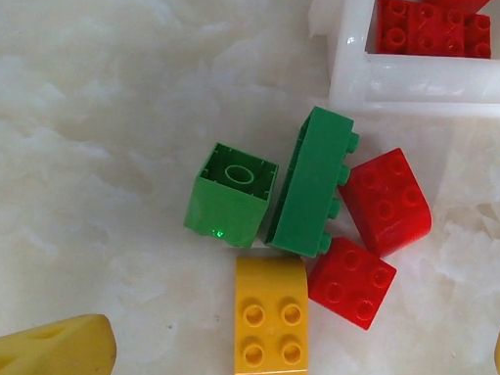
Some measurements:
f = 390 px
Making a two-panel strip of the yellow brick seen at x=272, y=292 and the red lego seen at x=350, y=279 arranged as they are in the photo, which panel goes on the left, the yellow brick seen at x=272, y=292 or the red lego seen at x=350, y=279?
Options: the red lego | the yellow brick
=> the yellow brick
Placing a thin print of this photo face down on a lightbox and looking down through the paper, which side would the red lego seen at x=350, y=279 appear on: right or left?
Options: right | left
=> left
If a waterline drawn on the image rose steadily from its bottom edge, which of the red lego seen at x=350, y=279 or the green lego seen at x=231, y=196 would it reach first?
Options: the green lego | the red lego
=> the red lego
